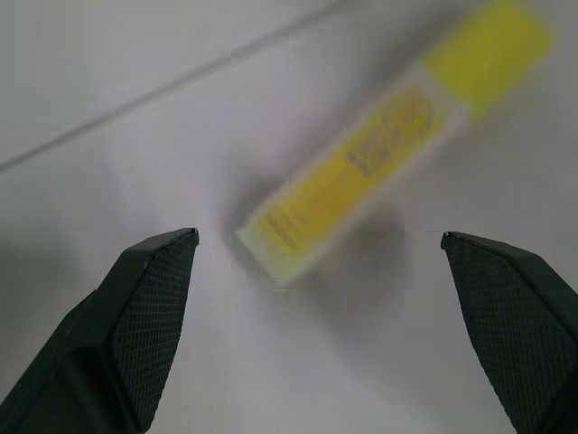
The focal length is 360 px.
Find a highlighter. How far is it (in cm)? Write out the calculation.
Location: (378, 163)
Opposite edges: (370, 107), (418, 162)
Apparent size = sqrt((418 - 370)^2 + (162 - 107)^2) = 73 px
Real size: about 2.3 cm
Distance from the camera = focal length * real size / apparent size = 360 * 2.3 / 73 = 11.3 cm
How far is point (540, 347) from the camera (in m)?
0.063
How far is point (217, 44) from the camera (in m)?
0.135
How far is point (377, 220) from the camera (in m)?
0.119
